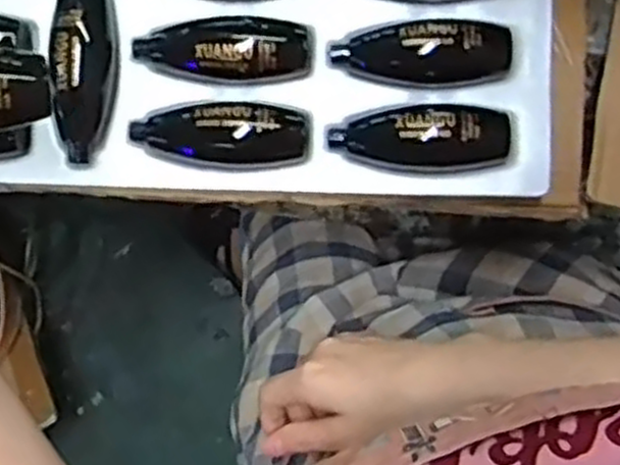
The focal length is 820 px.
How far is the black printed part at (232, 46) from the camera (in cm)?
48.1
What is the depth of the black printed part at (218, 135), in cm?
47.9
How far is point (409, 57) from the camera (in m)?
0.459
